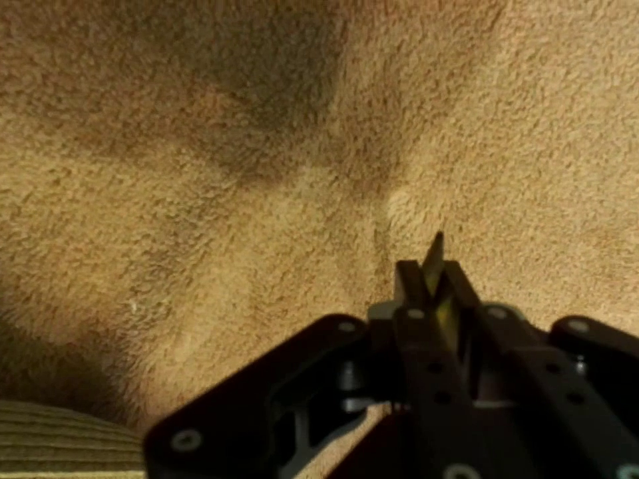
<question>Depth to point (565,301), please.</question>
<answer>11.2 in.</answer>
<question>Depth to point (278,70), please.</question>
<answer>7.0 in.</answer>
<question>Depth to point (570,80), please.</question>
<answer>8.7 in.</answer>
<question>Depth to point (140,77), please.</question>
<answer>6.4 in.</answer>
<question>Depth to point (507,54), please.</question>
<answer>8.1 in.</answer>
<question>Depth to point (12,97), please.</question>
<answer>6.1 in.</answer>
